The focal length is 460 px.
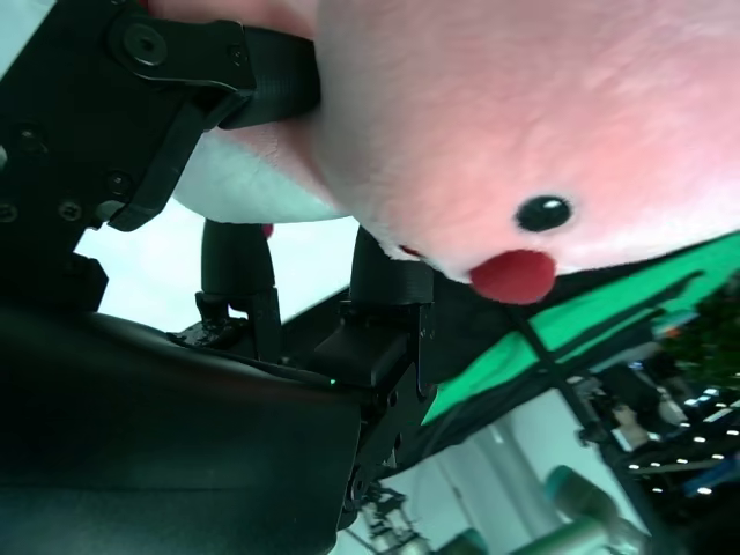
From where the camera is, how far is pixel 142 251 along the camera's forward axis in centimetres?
32.5

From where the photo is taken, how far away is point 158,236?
0.32m

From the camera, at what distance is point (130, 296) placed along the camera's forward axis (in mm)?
356

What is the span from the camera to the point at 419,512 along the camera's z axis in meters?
1.89

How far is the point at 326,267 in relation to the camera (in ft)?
1.53

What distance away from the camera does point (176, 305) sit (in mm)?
394

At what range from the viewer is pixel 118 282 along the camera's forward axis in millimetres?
337

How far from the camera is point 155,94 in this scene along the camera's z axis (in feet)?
0.20

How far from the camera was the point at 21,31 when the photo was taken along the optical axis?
18.7 cm
